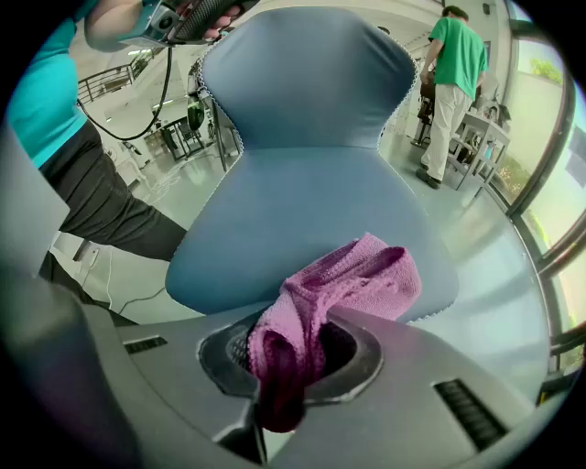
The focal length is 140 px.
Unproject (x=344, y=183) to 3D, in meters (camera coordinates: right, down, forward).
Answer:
(0.088, -0.088, 0.228)

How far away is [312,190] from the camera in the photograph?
8.70 inches

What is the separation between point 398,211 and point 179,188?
1.849 metres

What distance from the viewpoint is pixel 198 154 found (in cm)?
195.2

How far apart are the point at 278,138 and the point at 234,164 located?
13.0 centimetres

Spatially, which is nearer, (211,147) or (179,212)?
(179,212)

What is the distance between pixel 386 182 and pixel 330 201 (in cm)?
13.0

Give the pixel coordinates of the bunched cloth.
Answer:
[352,275]

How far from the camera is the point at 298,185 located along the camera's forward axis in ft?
0.763

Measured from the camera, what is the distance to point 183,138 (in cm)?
231.8

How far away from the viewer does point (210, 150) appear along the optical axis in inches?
77.26

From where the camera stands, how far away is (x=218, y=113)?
842mm

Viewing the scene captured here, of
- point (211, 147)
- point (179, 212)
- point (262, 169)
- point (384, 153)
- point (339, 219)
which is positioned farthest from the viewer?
point (211, 147)

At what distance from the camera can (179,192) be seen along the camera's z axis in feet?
3.778

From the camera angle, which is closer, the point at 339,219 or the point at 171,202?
the point at 339,219

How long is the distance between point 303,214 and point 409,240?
0.147 metres

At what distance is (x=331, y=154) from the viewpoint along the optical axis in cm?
29.8

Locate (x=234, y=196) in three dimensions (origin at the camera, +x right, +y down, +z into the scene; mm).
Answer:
(-106, -65, 227)
